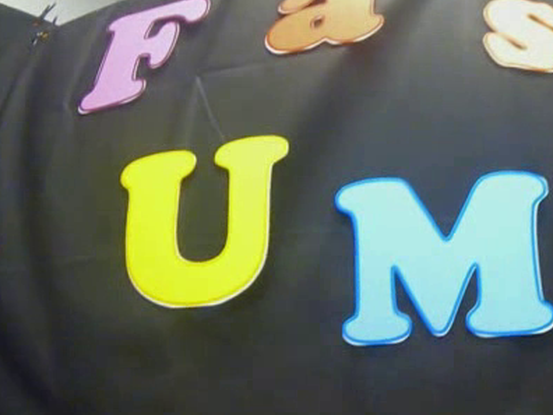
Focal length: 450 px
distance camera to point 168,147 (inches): 34.7
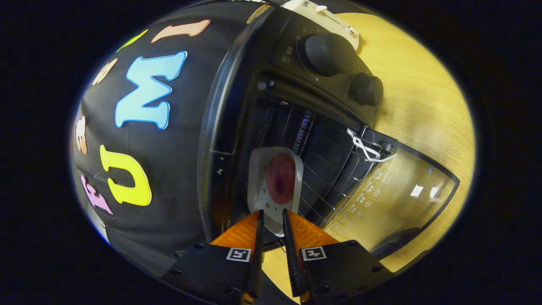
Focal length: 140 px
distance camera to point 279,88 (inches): 2.6
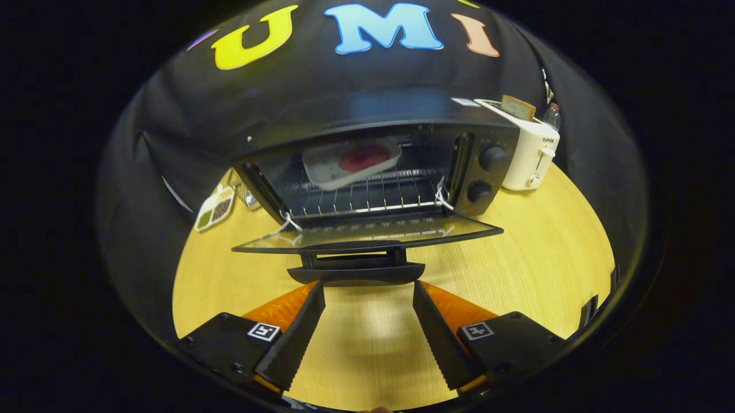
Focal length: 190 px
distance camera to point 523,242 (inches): 8.5
